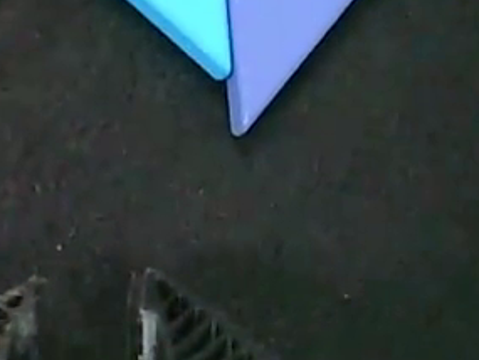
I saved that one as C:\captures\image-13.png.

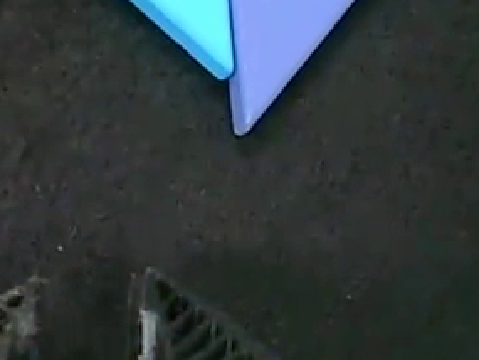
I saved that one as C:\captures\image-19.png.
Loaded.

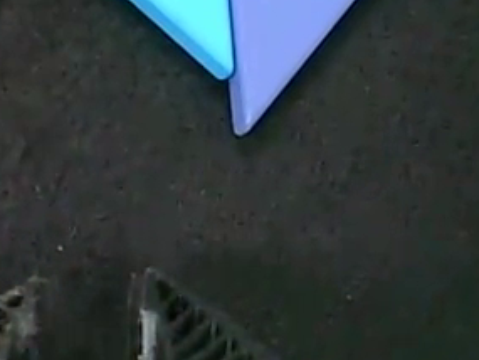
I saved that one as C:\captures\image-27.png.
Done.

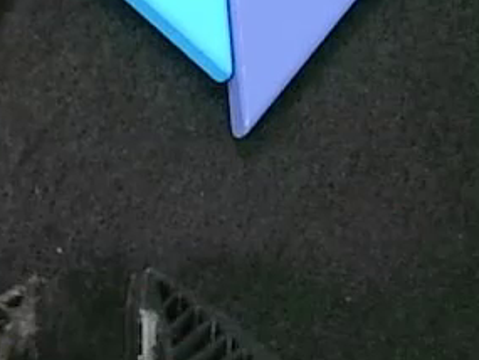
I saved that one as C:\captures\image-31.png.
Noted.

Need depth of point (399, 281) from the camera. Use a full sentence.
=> The camera sees point (399, 281) at a depth of 15.6cm.
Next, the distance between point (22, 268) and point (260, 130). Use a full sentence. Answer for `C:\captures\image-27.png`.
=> As the crow flies, point (22, 268) to point (260, 130) is 5.3cm.
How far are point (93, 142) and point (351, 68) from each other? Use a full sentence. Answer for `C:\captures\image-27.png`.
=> The straight-line distance between point (93, 142) and point (351, 68) is 5.4cm.
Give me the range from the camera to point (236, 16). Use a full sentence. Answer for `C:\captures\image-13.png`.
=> The estimated depth of point (236, 16) from the camera is 14.2cm.
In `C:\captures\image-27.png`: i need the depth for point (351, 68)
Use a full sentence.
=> Relative to the camera, point (351, 68) sits at a depth of 15.6cm.
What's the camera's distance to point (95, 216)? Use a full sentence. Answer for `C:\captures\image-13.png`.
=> The distance from the camera to point (95, 216) is 14.2cm.
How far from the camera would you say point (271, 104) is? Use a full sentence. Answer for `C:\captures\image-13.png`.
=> By my estimate, point (271, 104) is 15.2cm from the camera.
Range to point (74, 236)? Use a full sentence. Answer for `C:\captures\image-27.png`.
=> In camera coordinates, point (74, 236) has a depth of 14.0cm.
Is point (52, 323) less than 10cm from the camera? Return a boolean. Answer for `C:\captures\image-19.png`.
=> false
